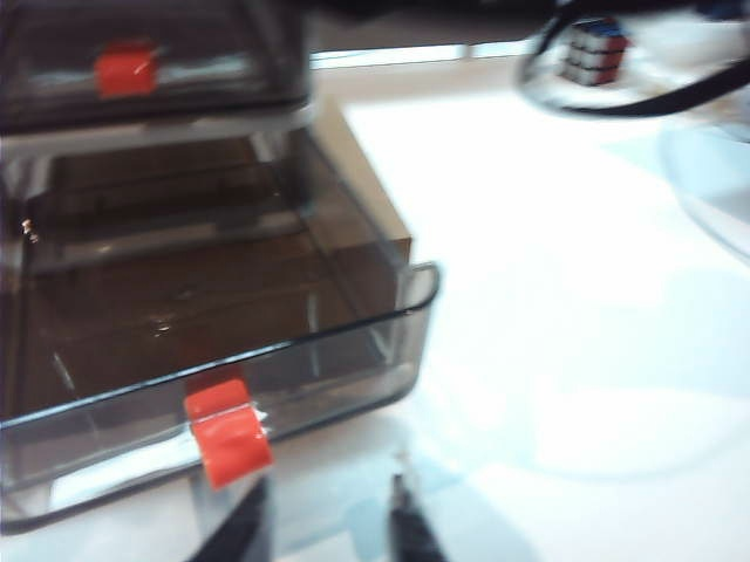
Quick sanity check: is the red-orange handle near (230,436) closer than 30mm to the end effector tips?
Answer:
no
